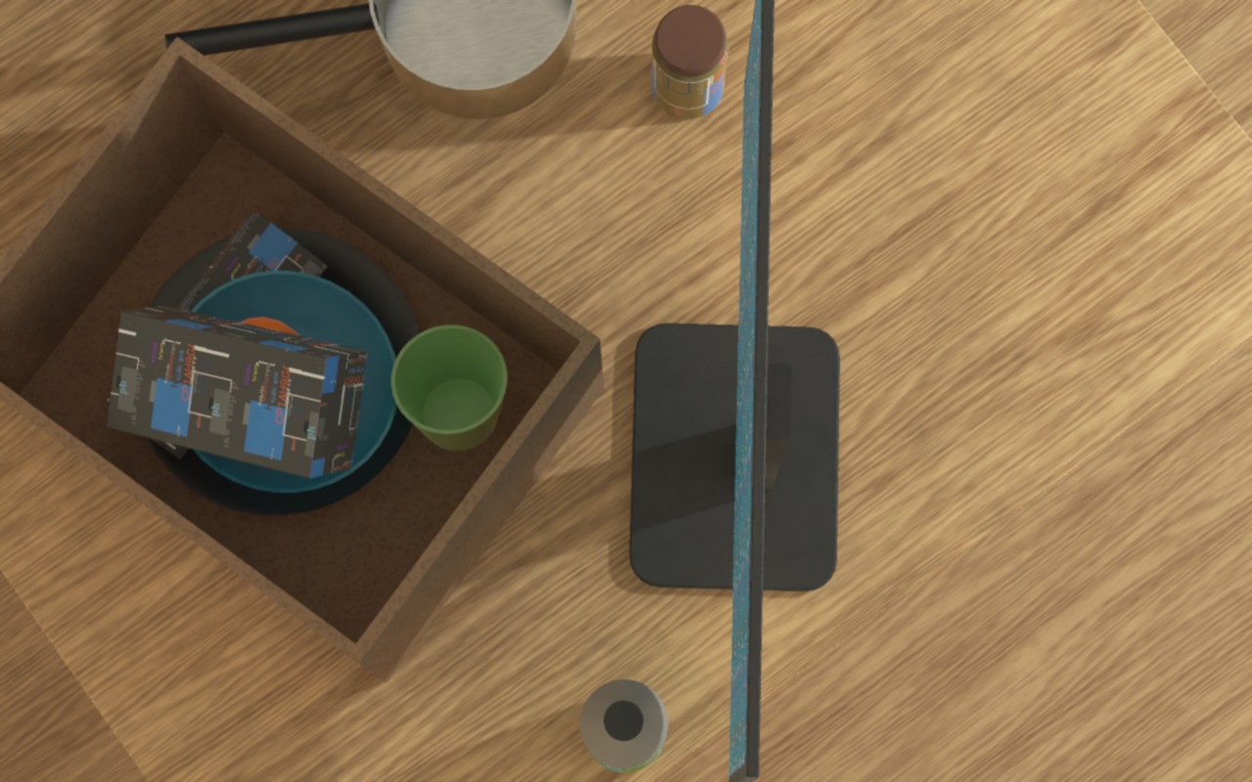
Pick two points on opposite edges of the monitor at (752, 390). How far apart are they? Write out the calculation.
Physical size ~ 16.9 cm
Opposite edges: (634, 388), (838, 392)
Size in the image = sqrt((838 - 634)**2 + (392 - 388)**2) = 204 px
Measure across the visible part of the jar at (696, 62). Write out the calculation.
Physical size ~ 6.0 cm
Opposite edges: (651, 62), (726, 62)
Size in the image = 726 - 651 = 75 px
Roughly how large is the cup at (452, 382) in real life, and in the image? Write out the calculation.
Physical size ~ 9.6 cm
Opposite edges: (410, 340), (495, 425)
Size in the image = sqrt((495 - 410)**2 + (425 - 340)**2) = 120 px
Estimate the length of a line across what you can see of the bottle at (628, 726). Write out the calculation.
Physical size ~ 6.7 cm
Opposite edges: (580, 726), (667, 726)
Size in the image = 667 - 580 = 87 px
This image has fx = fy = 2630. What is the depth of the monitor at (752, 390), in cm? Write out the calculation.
Depth = focal length * physical size / size in the image = 2630 * 16.9 / 204 = 217.9 cm
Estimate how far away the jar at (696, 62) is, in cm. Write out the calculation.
Depth = focal length * physical size / size in the image = 2630 * 6.0 / 75 = 210.4 cm
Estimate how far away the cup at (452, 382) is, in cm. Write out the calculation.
Depth = focal length * physical size / size in the image = 2630 * 9.6 / 120 = 210.4 cm
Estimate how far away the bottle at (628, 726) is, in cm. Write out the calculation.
Depth = focal length * physical size / size in the image = 2630 * 6.7 / 87 = 202.5 cm
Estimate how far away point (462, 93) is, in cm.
214.5
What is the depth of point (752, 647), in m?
1.661
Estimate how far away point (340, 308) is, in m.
2.100
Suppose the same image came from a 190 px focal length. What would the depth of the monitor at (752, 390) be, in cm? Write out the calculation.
Depth = focal length * physical size / size in the image = 190 * 16.9 / 204 = 15.7 cm
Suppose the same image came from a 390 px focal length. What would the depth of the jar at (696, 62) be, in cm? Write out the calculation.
Depth = focal length * physical size / size in the image = 390 * 6.0 / 75 = 31.2 cm
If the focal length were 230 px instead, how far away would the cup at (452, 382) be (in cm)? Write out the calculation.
Depth = focal length * physical size / size in the image = 230 * 9.6 / 120 = 18.4 cm
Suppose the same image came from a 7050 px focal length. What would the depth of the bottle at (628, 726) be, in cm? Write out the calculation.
Depth = focal length * physical size / size in the image = 7050 * 6.7 / 87 = 542.9 cm
